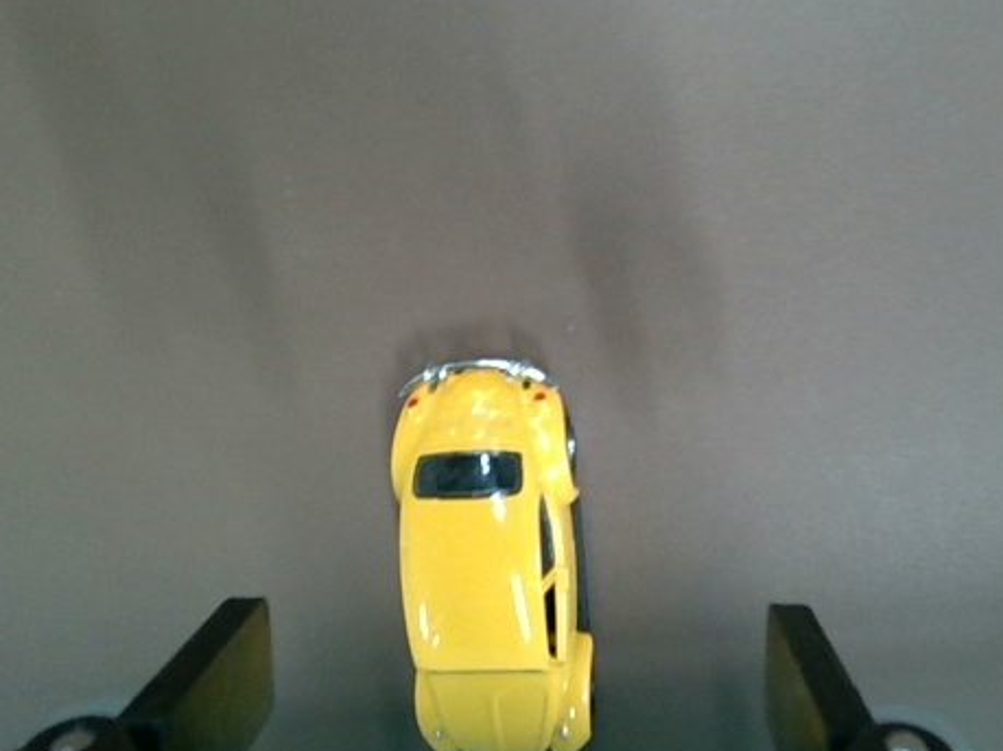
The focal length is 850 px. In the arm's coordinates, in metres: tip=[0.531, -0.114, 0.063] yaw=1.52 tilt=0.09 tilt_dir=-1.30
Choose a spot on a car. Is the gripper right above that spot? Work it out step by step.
Car: pixel (492, 603)
Spot straight below the gripper: (552, 532)
Gap right in the picture ≈ -0.013 m
Gap up in the picture ≈ -0.015 m
Picture right, in the arm's axes = (cos(yaw), sin(yaw)) = (cos(1.52), sin(1.52)) = (0.051, 0.999)
Picture up, in the arm's axes = (-sin(yaw), cos(yaw)) = (-0.999, 0.051)
Move = gap right × picture right + gap up × picture up = -0.013 × (0.051, 0.999) + (-0.015) × (-0.999, 0.051) = (0.014, -0.014) m
Goal = tip + move = (0.531, -0.114) + (0.014, -0.014) = (0.545, -0.128) m
Length of the move = √(0.014² + (-0.014)²) = 0.01980 m
Lined up (within 0.02 m)? 0.01980 < 0.02, so yes
